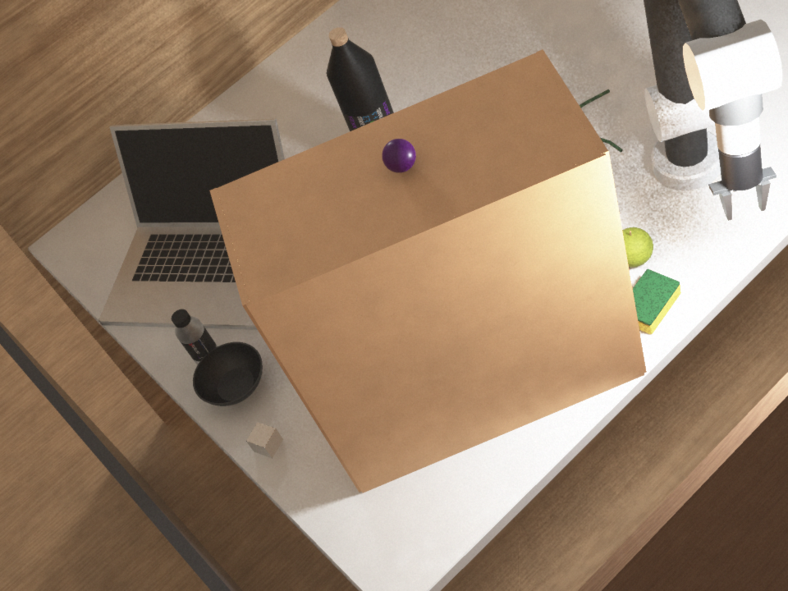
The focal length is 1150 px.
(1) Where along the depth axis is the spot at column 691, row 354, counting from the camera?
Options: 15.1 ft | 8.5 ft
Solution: 8.5 ft
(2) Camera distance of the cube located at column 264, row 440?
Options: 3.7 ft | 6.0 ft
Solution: 6.0 ft
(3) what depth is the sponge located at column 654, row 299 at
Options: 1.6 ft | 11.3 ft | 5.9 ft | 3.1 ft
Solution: 5.9 ft
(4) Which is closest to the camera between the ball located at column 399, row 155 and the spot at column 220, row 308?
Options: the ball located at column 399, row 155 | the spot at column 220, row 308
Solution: the ball located at column 399, row 155
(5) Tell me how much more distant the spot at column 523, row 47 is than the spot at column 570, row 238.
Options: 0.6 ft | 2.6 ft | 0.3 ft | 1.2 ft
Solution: 2.6 ft
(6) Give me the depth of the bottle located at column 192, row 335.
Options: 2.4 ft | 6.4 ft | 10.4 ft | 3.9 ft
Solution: 6.4 ft
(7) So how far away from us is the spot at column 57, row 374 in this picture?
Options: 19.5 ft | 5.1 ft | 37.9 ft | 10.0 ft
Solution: 10.0 ft
